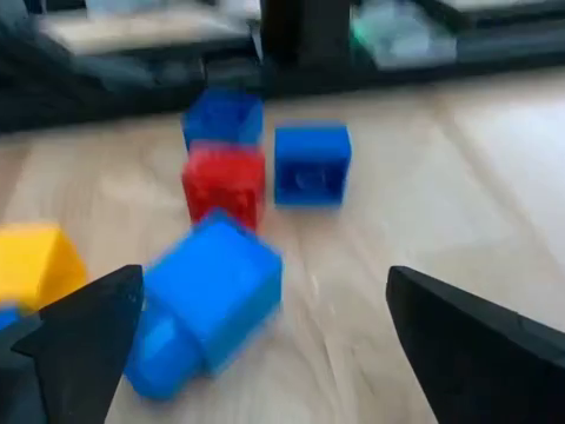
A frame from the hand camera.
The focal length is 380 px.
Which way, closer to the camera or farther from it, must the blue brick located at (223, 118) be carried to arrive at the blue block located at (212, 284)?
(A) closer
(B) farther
(A)
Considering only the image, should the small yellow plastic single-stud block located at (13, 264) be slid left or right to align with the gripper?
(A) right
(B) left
(A)
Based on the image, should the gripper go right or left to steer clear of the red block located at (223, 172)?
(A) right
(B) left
(A)
